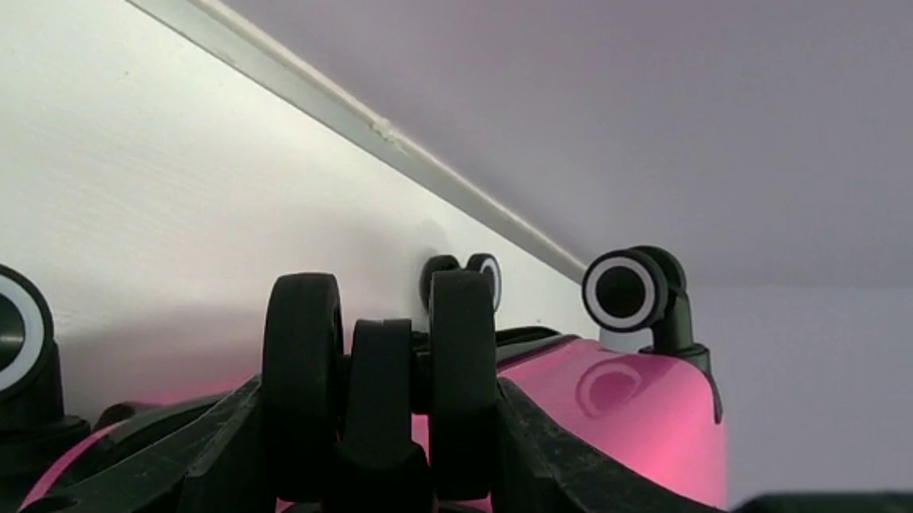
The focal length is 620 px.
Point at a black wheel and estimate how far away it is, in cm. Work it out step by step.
Pixel: (303, 344)
Edge pixels: (297, 501), (304, 275)
Apparent span = √((304 - 297)² + (501 - 275)²) = 226 px
Real span ≈ 4.8 cm
Distance from the camera = focal length · real span / apparent span = 620 · 4.8 / 226 = 13.2 cm
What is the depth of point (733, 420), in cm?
81.2
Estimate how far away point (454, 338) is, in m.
0.129
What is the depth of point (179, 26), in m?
0.352
